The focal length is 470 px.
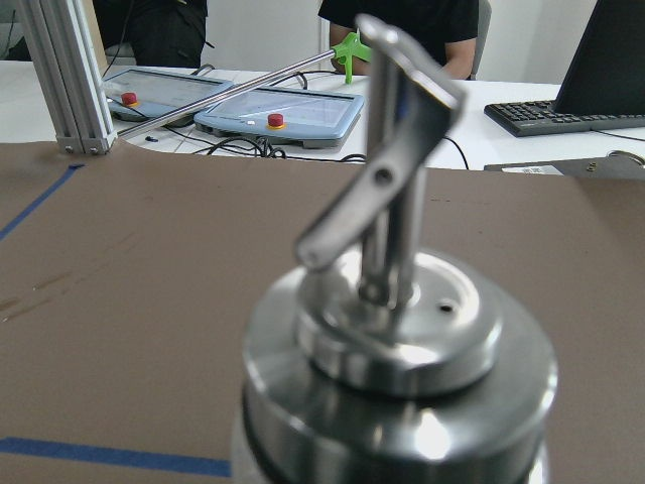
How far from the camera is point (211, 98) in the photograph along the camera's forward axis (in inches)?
36.44

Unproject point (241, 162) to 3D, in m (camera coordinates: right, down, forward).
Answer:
(-0.105, -0.099, 0.594)

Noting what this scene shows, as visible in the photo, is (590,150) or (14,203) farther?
(590,150)

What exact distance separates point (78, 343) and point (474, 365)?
1.070ft

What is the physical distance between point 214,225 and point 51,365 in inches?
7.82

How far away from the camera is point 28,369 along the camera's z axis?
331 millimetres

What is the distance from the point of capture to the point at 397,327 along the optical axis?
4.86 inches

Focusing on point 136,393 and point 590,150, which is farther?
point 590,150

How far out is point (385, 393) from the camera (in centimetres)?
11.7

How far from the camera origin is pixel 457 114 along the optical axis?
0.364 ft

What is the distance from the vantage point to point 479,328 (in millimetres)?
123

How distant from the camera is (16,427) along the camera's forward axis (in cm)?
29.5

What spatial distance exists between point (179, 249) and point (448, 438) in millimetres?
377

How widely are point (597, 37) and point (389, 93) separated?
2.006 ft

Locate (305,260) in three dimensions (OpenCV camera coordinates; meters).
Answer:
(-0.005, 0.005, 0.121)

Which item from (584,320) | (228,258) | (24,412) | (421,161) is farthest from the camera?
(228,258)

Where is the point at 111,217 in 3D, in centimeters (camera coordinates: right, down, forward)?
(-22.3, -2.4, 48.9)

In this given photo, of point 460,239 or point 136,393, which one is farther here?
point 460,239

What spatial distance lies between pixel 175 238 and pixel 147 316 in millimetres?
106

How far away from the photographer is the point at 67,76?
1.744 feet

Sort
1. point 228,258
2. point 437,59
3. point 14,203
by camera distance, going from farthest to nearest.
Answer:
point 437,59
point 14,203
point 228,258

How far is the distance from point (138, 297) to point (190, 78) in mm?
830

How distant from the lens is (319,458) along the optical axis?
11.4 cm
